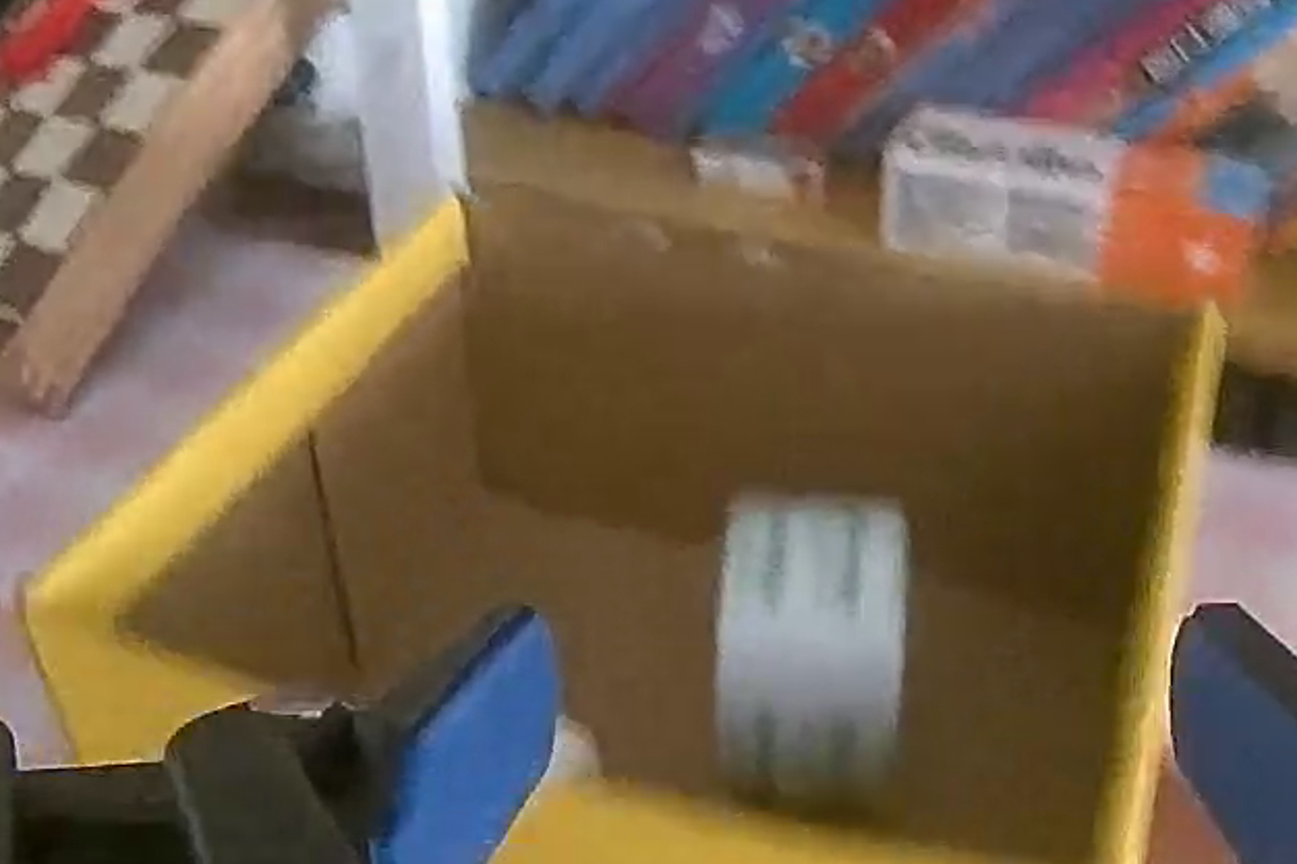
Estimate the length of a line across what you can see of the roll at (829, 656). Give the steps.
Actual size ≈ 4.6 cm
Edge pixels: (716, 651), (907, 661)
Apparent size = √((907 − 716)² + (661 − 651)²) = 191 px
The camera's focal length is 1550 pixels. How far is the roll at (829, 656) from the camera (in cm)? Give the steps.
Distance = focal length × actual size / apparent size = 1550 × 4.6 / 191 = 37.3 cm
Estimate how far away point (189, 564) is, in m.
0.352
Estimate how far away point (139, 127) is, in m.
0.581
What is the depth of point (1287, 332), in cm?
56.6
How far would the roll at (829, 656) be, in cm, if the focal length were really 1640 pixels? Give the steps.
Distance = focal length × actual size / apparent size = 1640 × 4.6 / 191 = 39.5 cm
